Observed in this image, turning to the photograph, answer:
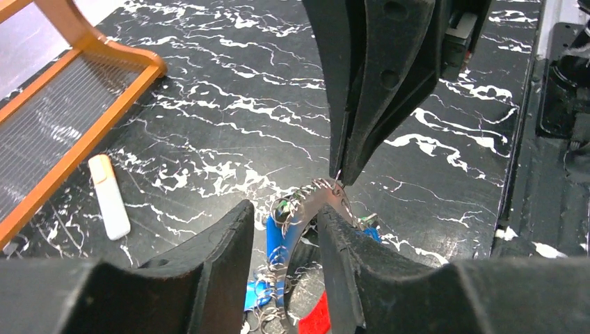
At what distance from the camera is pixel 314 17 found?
0.12 meters

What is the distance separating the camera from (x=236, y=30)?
0.49m

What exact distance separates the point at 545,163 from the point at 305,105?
26.6cm

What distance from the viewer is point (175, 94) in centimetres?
43.0

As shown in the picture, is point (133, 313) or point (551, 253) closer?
point (133, 313)

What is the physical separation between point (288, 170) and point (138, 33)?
16.21 inches

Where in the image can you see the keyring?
(312, 203)

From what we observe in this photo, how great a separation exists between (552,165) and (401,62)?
0.29 metres

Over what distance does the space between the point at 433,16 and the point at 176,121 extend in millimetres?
356

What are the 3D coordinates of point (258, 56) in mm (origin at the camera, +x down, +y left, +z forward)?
(-170, 47, 451)

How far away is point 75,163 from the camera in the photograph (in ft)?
1.18

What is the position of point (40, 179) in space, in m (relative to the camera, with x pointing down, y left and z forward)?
(0.012, 0.306, 0.364)

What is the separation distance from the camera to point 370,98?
0.446 ft

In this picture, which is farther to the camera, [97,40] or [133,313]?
[97,40]

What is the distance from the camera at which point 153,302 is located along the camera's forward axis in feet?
0.15

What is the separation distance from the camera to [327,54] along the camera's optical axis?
5.30 inches

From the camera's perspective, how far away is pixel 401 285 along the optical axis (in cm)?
4.4
